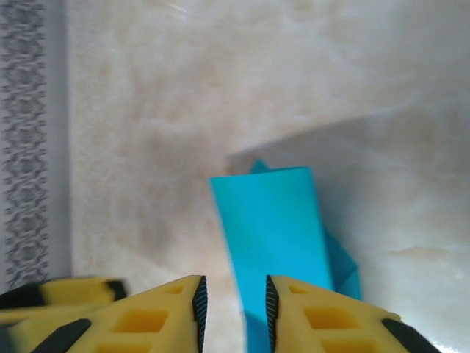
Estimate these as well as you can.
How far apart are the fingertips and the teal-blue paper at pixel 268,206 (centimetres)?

Around 6.7 cm

